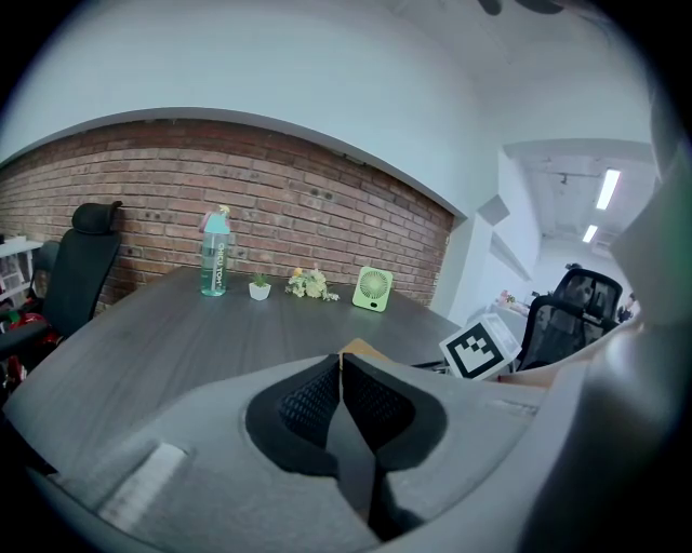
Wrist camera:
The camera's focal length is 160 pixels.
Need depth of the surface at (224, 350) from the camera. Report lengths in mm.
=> 254 mm.
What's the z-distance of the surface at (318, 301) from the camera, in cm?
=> 61.0 cm.
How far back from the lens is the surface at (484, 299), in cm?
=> 168.0 cm.
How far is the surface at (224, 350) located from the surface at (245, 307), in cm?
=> 19.7 cm.
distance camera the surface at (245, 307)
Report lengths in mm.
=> 435 mm.
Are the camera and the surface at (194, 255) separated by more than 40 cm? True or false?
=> True.
